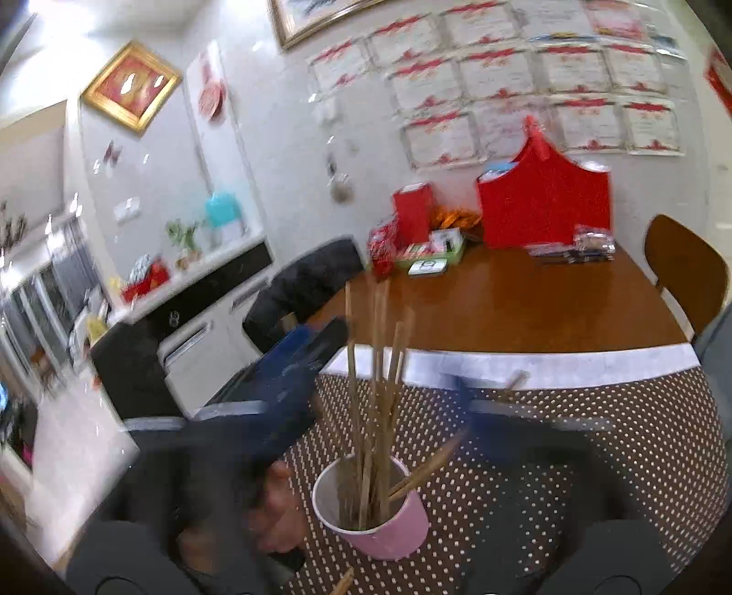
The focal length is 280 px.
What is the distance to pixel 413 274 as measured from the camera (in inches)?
29.76

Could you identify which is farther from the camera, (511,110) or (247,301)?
(247,301)

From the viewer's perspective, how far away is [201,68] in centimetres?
103.7

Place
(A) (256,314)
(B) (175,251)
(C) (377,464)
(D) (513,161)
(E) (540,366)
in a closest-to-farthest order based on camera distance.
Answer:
1. (C) (377,464)
2. (E) (540,366)
3. (A) (256,314)
4. (D) (513,161)
5. (B) (175,251)

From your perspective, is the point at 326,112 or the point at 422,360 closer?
the point at 422,360

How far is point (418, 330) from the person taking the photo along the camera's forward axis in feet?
1.730

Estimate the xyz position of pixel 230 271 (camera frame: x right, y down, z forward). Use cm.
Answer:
(-64.7, -5.3, 123.0)

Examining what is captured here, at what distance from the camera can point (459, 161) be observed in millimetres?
872

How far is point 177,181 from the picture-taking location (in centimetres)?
123.2

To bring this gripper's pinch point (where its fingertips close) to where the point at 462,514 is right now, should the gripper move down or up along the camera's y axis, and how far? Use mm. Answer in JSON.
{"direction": "down", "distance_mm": 198}

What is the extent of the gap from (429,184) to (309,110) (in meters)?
0.589

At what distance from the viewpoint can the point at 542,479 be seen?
7.85 inches

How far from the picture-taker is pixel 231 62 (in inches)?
39.58

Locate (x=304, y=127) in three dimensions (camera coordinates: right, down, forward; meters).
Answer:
(-0.270, -0.661, 1.053)

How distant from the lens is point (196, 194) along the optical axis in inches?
52.79

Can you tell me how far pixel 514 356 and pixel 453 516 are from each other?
254 mm

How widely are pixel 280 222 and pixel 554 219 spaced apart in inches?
47.37

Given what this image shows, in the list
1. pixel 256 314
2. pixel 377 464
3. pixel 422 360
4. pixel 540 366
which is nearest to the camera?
pixel 377 464

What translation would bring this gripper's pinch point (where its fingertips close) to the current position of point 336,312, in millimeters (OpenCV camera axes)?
(-76, 37, 562)

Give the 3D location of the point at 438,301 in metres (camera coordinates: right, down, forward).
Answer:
(0.154, 0.042, 0.600)

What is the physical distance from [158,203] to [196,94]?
68.2 centimetres

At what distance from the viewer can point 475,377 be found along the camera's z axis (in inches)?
14.69

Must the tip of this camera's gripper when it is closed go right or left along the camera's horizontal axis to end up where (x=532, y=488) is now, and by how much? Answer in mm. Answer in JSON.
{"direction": "right", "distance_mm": 170}

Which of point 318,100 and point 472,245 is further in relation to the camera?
point 318,100

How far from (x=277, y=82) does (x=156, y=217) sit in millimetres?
892

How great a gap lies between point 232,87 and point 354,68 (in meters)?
0.722

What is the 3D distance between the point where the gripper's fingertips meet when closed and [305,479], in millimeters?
277
